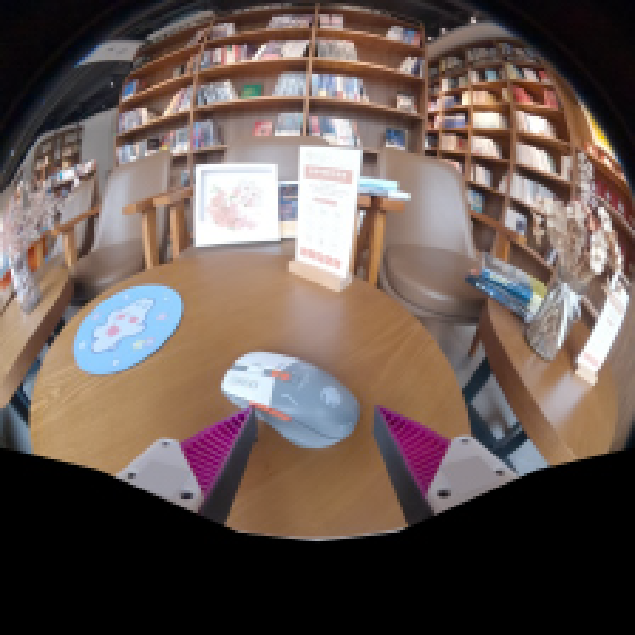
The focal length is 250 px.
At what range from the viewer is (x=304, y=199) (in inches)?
13.99

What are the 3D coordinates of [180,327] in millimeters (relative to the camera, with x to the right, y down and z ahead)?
(-179, 14, 289)

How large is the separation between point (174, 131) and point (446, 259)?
208.6cm

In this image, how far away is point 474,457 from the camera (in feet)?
0.25

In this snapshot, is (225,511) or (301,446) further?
(301,446)

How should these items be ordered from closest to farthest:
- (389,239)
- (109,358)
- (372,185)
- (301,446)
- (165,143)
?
(301,446)
(109,358)
(372,185)
(389,239)
(165,143)

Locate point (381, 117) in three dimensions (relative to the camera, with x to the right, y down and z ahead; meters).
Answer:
(0.514, -1.605, 1.459)

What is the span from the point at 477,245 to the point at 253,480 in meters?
3.07

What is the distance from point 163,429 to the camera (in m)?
0.18

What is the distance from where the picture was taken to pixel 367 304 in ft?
1.19

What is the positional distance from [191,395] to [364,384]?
0.17 meters

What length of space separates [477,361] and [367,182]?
3.335ft

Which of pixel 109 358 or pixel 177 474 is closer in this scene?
pixel 177 474

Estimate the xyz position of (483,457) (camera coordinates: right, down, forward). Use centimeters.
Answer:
(7.1, 6.1, 7.4)

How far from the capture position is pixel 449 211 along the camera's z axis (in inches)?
35.56

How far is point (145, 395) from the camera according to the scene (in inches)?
7.90

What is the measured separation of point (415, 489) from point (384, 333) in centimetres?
25.1

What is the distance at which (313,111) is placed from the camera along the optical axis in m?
1.43

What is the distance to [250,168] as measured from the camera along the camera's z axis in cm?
72.4

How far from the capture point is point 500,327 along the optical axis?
350mm

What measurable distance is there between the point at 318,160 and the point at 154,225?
69.5 cm

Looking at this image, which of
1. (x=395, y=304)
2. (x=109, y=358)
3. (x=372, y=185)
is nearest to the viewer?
(x=109, y=358)

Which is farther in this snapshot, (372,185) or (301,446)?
(372,185)
